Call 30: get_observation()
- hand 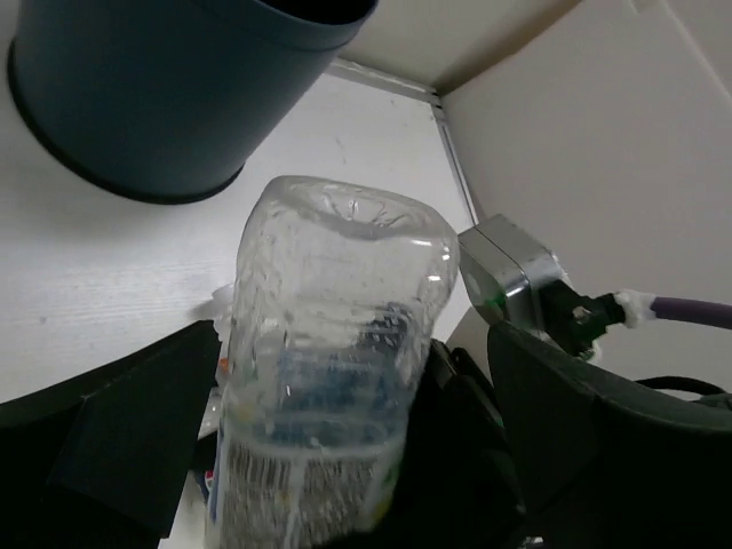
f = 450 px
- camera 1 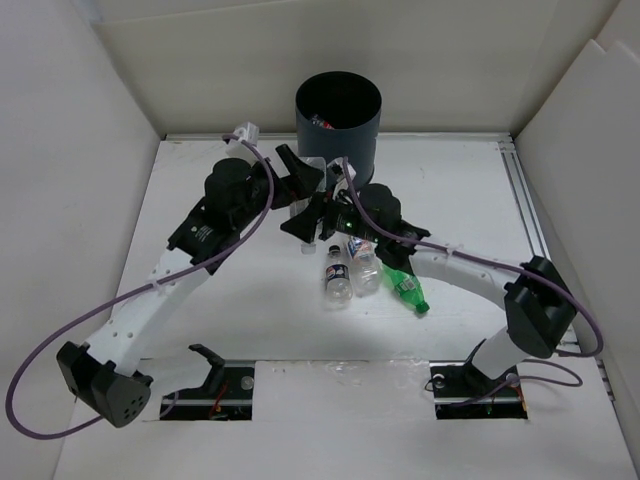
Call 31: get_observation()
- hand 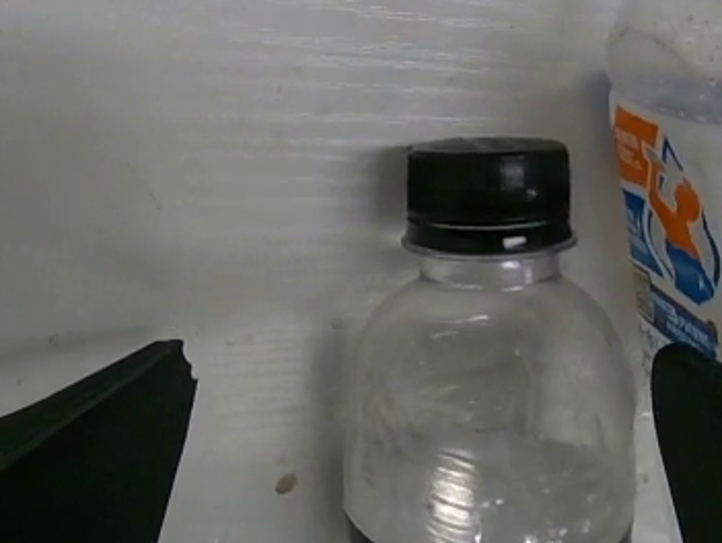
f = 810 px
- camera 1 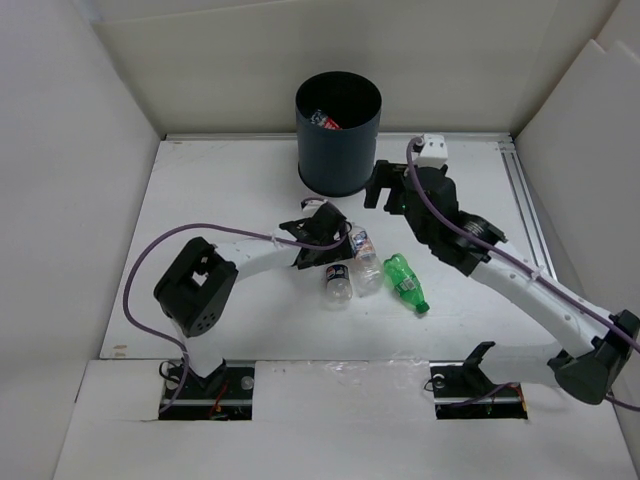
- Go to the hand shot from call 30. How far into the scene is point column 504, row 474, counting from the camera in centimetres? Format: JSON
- {"value_cm": 13.9}
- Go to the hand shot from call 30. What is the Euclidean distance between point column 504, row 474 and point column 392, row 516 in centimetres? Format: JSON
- {"value_cm": 4.3}
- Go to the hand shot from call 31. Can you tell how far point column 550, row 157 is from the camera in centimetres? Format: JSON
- {"value_cm": 13.8}
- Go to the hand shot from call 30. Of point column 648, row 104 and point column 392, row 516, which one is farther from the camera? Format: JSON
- {"value": "point column 648, row 104"}
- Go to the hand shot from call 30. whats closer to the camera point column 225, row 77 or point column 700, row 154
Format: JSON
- {"value": "point column 225, row 77"}
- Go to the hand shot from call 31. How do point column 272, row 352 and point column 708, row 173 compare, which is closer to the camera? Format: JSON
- {"value": "point column 708, row 173"}
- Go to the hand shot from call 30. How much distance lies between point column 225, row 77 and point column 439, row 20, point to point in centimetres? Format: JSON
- {"value_cm": 55.4}
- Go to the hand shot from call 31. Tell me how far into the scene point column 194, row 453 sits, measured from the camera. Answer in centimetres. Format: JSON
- {"value_cm": 17.7}
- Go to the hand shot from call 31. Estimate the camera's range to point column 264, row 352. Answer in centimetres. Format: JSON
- {"value_cm": 17.2}
